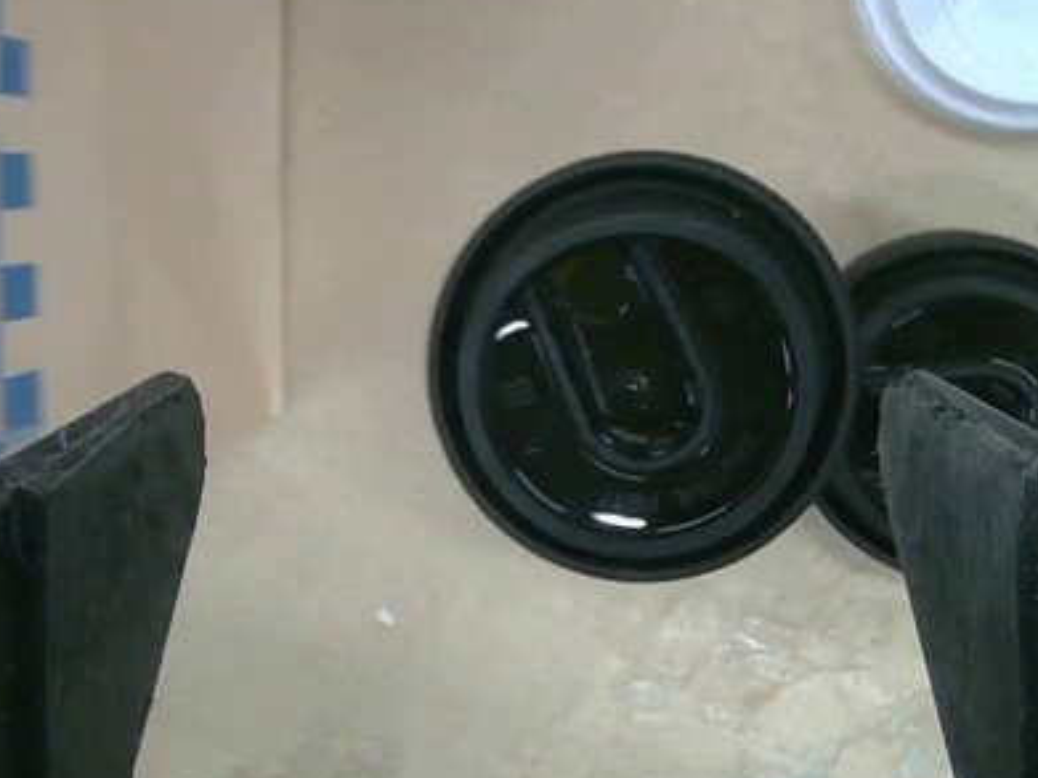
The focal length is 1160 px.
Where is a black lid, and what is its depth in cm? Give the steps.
Pixel: (643, 394)
Endpoints: (642, 155), (642, 580)
Size in pixels = 580 − 155 = 425 px
True size ≈ 8.5 cm
Distance = focal length × true size / size in pixels = 1160 × 8.5 / 425 = 23.2 cm
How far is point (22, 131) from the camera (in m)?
0.244
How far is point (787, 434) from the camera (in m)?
0.223
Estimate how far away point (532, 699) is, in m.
0.347
